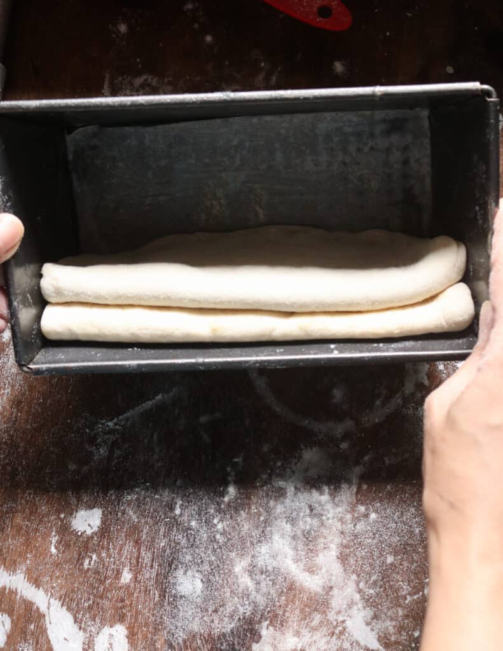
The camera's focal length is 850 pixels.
[request] Compute the norm of the vector from the shaped dough log near <254, 322> to the spot at <456, 508>. Report lengths in centimeters. A rough figure will do.
[reply] 13 cm
[request] Compute the norm of the vector from the spot at <244, 245> to the spot at <192, 337>. Report lengths in centimeters. A rough figure will do.
[reply] 6 cm
[request] What's the camera depth reading for the spot at <192, 337> (centimeters)? A rough figure will do.
[reply] 41 cm
[request] camera to the shaped dough log near <254, 322> distance pls
Report lengths in centimeters. A rough figure will do.
[reply] 41 cm
[request] Depth ordering question: the spot at <244, 245> in front of the spot at <456, 508> relative to the camera?
[reply] Nope
[request] What's the z-distance of the spot at <75, 473> from the camera (centimeters)? A rough figure will do.
[reply] 45 cm
